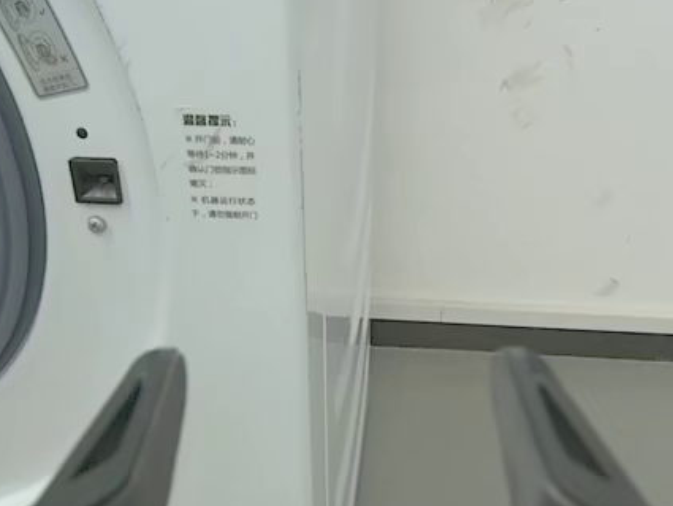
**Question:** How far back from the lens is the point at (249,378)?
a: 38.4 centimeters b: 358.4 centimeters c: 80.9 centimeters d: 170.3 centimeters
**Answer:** a

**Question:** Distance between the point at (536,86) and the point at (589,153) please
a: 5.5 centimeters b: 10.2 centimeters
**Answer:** b

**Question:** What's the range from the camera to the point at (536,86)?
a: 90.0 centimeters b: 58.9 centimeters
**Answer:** a

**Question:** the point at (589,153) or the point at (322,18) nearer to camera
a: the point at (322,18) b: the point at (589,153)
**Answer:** a

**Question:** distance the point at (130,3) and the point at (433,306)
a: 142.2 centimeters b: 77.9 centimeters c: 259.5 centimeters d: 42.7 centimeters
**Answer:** b

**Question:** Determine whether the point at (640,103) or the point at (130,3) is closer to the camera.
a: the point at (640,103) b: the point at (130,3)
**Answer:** b

